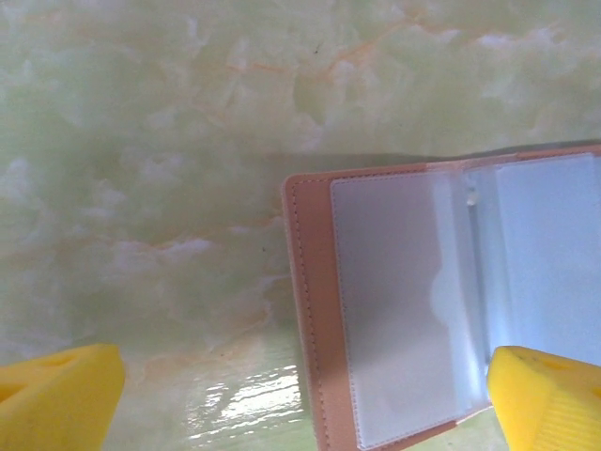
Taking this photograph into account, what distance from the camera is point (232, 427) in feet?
0.468

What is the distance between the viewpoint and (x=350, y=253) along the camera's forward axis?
14.5 centimetres

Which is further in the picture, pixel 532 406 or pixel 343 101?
pixel 343 101

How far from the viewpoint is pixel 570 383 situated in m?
0.068

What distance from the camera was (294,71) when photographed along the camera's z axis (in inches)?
5.64

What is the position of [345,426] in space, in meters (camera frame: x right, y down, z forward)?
(0.018, 0.080, 0.147)

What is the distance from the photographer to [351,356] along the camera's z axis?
14.6 cm

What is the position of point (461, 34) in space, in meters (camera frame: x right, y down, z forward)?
(0.067, -0.080, 0.153)

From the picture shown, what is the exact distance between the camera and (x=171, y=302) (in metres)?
0.138

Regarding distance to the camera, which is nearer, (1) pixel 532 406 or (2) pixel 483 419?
(1) pixel 532 406

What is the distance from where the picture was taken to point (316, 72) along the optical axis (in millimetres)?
145

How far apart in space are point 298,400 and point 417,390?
49 millimetres

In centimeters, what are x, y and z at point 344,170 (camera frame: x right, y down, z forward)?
(1.7, -2.2, 14.6)

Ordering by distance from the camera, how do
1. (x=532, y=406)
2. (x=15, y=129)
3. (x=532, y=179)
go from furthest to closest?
(x=532, y=179), (x=15, y=129), (x=532, y=406)

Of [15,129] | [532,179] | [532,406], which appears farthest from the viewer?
[532,179]

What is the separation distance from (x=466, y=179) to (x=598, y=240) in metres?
0.066

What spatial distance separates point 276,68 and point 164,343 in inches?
4.46

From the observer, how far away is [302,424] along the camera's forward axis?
14.6 cm

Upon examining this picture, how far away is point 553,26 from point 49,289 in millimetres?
230

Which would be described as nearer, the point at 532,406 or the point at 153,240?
the point at 532,406

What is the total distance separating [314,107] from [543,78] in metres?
0.103

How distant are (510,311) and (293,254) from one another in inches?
3.67

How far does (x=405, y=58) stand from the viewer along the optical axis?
150 millimetres
